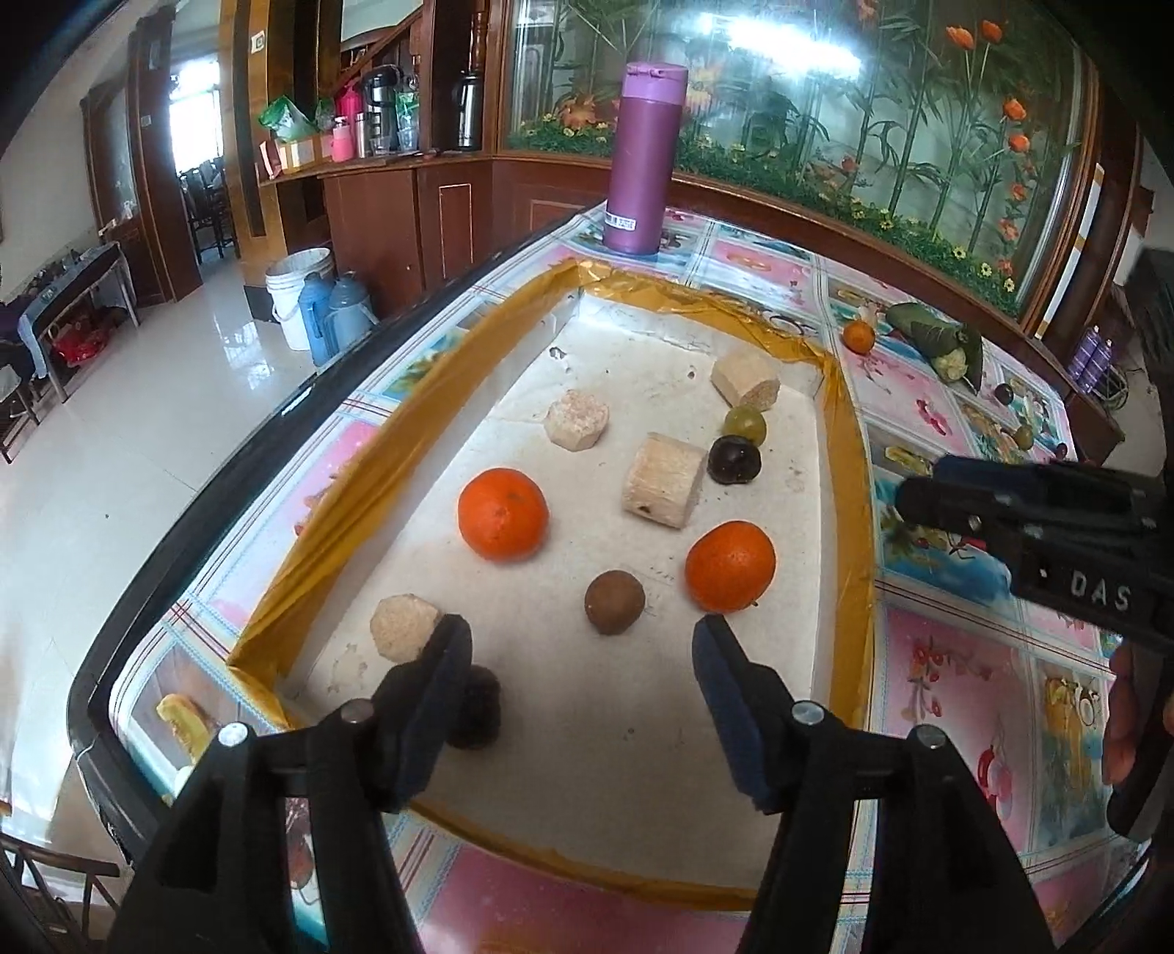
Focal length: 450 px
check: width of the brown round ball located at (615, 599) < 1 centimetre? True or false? False
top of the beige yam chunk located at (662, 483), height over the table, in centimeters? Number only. 3
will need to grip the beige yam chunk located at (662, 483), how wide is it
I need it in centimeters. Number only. 3
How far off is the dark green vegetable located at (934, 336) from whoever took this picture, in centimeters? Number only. 35
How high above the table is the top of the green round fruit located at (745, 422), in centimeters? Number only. 2
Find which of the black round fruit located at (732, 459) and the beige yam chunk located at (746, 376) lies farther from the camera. beige yam chunk
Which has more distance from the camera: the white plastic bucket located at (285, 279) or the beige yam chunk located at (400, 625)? white plastic bucket
